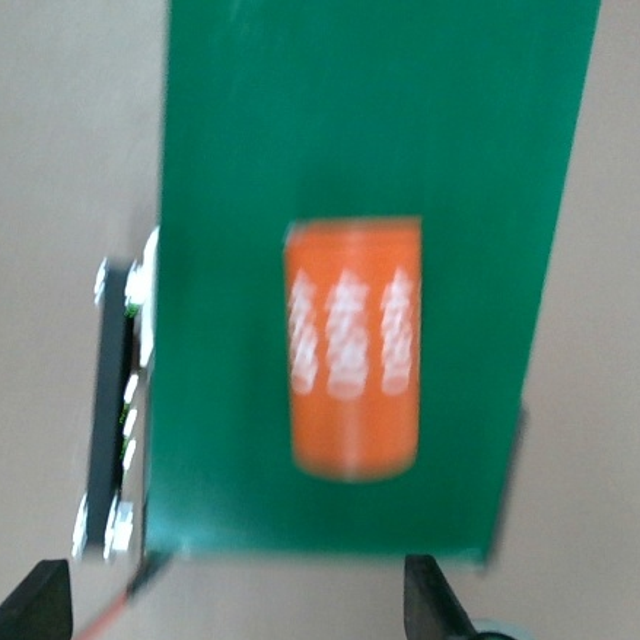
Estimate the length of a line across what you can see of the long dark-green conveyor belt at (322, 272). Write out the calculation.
True size ≈ 14.4 cm
Edge pixels: (159, 264), (541, 284)
Apparent size = sqrt((541 - 159)^2 + (284 - 264)^2) = 383 px
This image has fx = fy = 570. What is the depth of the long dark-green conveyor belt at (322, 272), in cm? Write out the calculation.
Distance from the camera = focal length * true size / apparent size = 570 * 14.4 / 383 = 21.4 cm
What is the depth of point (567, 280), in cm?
29.1
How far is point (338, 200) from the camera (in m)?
0.205
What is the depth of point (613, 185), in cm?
28.2
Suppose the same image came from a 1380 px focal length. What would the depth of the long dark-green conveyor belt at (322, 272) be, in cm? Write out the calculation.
Distance from the camera = focal length * true size / apparent size = 1380 * 14.4 / 383 = 51.9 cm
